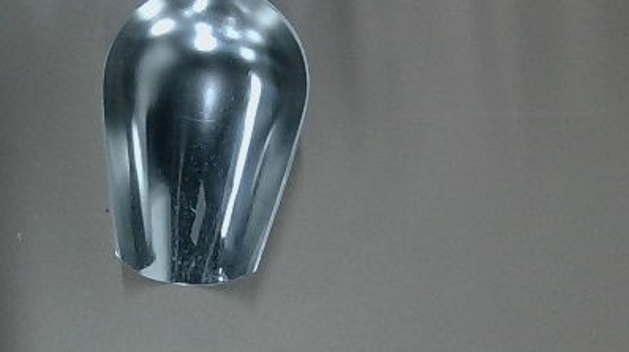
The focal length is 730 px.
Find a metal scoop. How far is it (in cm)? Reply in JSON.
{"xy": [204, 68], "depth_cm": 33.9}
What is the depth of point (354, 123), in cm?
38.5
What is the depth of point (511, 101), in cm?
39.1
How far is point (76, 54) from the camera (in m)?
0.375
